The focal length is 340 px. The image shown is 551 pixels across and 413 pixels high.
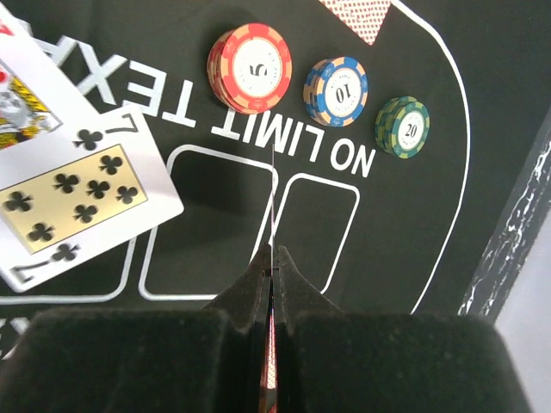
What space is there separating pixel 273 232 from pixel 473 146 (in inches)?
9.04

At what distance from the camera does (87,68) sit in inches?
5.75

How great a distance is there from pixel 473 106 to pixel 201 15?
0.26 meters

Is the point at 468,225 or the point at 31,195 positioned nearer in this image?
the point at 31,195

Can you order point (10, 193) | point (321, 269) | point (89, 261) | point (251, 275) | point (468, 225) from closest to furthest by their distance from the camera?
point (251, 275) < point (10, 193) < point (89, 261) < point (321, 269) < point (468, 225)

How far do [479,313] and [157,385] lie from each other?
0.55 metres

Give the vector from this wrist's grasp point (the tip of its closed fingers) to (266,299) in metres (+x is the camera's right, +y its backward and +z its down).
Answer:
(-0.001, 0.061, 0.004)

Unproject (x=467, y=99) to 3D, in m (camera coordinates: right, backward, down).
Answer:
(0.169, -0.295, -0.098)

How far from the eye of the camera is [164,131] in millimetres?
172

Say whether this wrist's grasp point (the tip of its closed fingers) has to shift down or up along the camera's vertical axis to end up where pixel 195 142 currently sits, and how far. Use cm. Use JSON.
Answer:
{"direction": "up", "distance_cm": 5.6}

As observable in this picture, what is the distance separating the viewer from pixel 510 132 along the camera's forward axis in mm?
352

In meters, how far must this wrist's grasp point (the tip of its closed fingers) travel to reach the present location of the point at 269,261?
0.03

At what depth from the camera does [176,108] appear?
171 mm

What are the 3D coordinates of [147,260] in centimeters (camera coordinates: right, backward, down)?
(-7.2, -19.0, 2.8)

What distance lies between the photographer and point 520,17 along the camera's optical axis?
11.67 inches

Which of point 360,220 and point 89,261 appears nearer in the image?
point 89,261

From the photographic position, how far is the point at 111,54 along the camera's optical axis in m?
0.15

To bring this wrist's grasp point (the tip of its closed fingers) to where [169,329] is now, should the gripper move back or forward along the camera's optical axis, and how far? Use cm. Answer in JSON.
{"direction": "back", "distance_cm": 11.7}

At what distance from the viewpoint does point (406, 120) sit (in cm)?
23.5

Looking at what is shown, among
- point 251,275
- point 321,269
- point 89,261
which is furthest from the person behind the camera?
point 321,269

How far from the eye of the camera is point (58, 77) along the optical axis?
0.466 feet

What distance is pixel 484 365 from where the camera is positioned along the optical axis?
3.0 cm

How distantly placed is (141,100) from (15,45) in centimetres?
5.0

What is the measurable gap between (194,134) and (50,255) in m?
0.09

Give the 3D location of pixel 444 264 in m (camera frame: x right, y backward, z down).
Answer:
(0.187, -0.371, 0.061)

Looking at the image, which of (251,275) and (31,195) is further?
(31,195)

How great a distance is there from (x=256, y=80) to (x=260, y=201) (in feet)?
0.25
